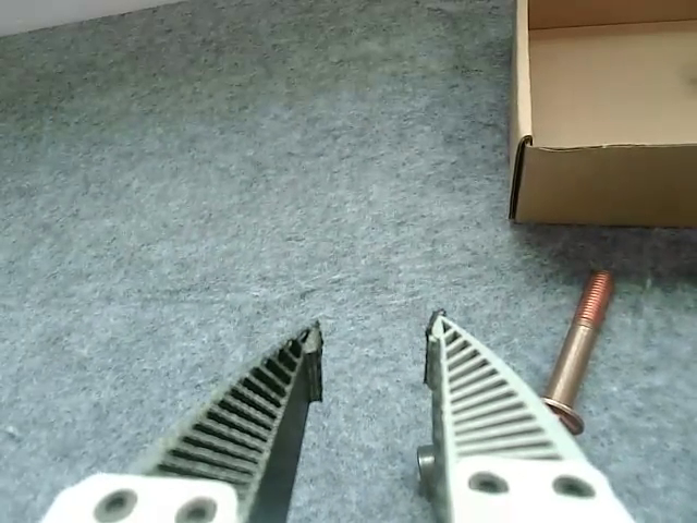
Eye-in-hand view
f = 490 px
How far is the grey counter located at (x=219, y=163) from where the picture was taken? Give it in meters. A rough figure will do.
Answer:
Roughly 0.30 meters.
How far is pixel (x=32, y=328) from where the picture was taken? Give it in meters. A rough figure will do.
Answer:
Roughly 0.25 meters.
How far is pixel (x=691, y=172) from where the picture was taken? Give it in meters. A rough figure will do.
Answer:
Roughly 0.18 meters.
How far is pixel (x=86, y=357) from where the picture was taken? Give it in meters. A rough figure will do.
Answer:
Roughly 0.24 meters.
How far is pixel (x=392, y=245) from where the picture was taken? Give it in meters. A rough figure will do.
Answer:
Roughly 0.24 meters.
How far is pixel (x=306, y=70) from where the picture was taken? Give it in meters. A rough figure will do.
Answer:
Roughly 0.33 meters.
